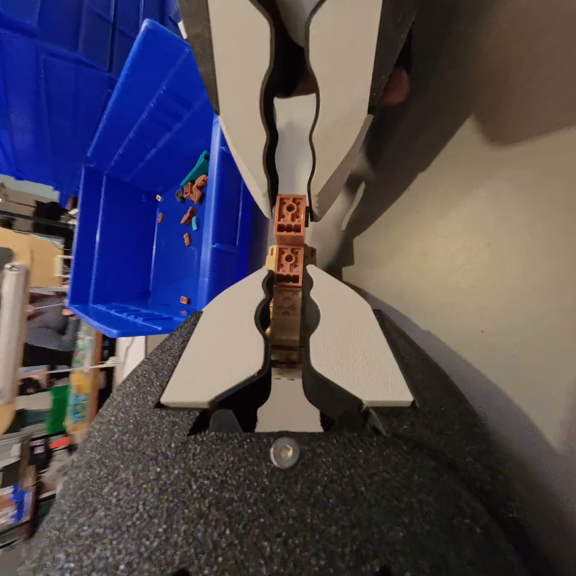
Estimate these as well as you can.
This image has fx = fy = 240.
How far into the scene is the point at x=250, y=242, counting from the camera? Answer: 231 millimetres
How far into the scene is the point at x=563, y=95, counting from the camera? Answer: 98 millimetres
How far into the scene is the grey table seen at x=467, y=280, counting from the camera? Answer: 114 millimetres
How far into the scene is the blue bin seen at x=130, y=249, counting from the camera? Answer: 385 millimetres
How far into the scene is the point at x=262, y=247, counting from the camera? Answer: 219 millimetres
How far into the scene is the point at x=302, y=160, counting from the camera? Answer: 194 millimetres
camera to the point at x=4, y=482 distance pls Answer: 3784 millimetres
